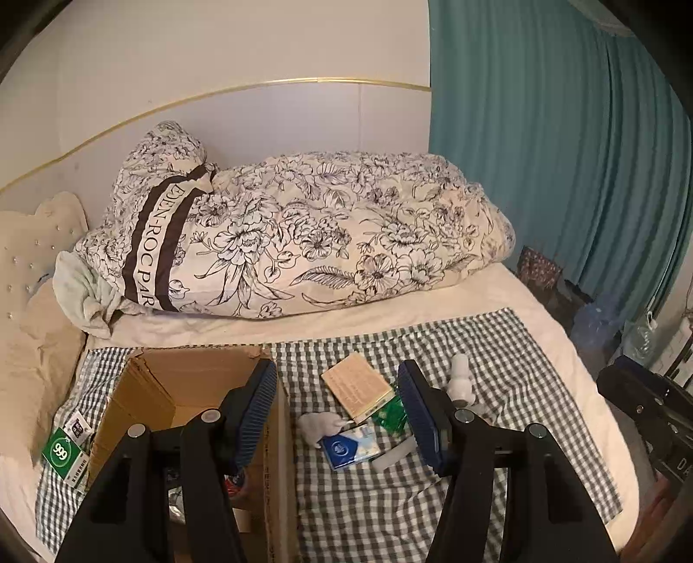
### what depth is the cardboard box at (182,381) at
(in mm)
345 mm.

### what depth is the point at (552,329) at
(in mm)
493 mm.

### what depth is the point at (317,325) at
(in mm)
562 mm.

### what depth is the point at (124,215) at
(in mm)
526 mm.

### what depth is the point at (243,144) at
(in mm)
996 mm.

